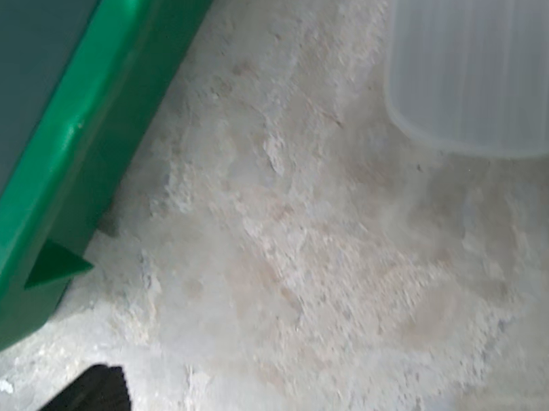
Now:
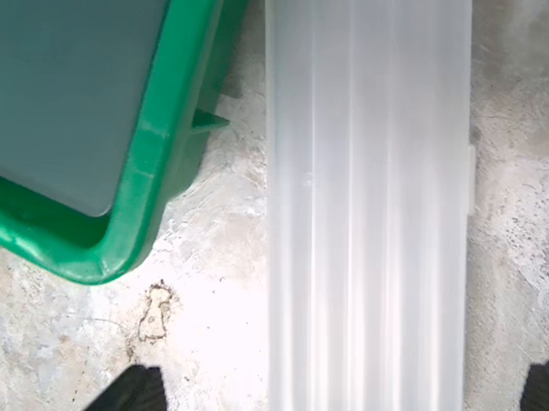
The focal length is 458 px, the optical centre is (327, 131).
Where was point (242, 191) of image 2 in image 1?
[100, 338]
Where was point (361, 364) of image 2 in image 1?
out of view
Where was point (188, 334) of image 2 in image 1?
out of view
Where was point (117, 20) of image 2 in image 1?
out of view
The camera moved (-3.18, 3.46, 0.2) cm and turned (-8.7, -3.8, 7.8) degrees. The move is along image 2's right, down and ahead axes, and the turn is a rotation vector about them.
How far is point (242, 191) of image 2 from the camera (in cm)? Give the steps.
Same point in image 1: (100, 338)
Lens distortion: small, but non-square pixels can throw off triangulation
Depth ≈ 19.5 cm
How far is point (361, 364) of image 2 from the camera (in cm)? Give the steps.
Same point in image 1: out of view, so can't triangulate
Depth ≈ 19.1 cm
